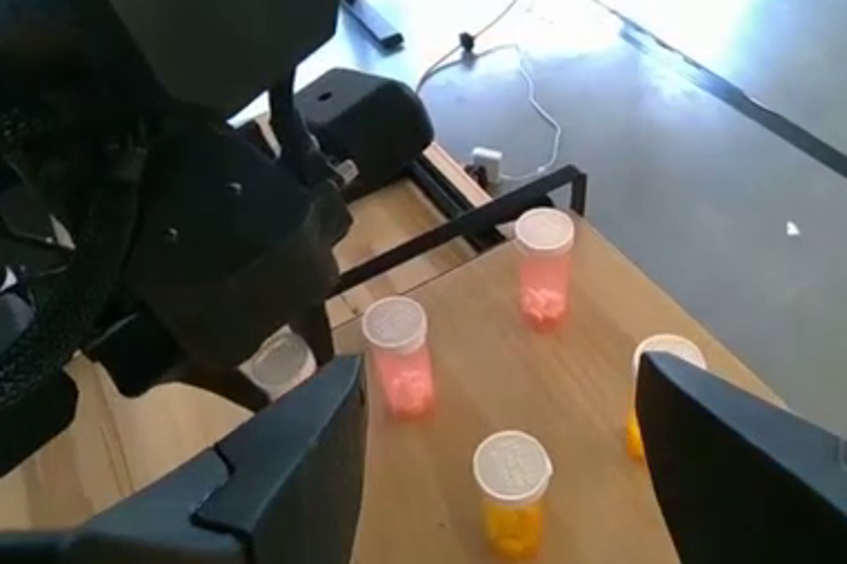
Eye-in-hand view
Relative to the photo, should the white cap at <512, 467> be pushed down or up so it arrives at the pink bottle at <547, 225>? up
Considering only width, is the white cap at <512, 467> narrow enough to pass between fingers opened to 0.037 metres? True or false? true
